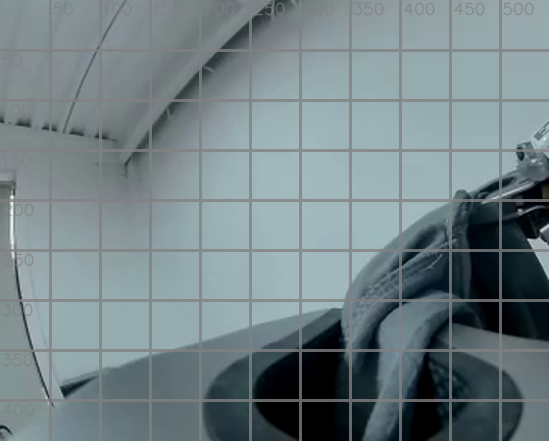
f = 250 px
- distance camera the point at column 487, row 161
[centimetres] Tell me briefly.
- Around 66.6cm.
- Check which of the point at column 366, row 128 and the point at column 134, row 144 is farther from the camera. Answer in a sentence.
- The point at column 134, row 144 is more distant.
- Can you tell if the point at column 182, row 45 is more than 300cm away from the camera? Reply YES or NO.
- NO
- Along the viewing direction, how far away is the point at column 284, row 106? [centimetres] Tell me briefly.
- About 119.7cm.
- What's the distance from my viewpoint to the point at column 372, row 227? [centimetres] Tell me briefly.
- Estimated at 99.4cm.
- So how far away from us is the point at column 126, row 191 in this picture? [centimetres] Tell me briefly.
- About 228.2cm from the camera.
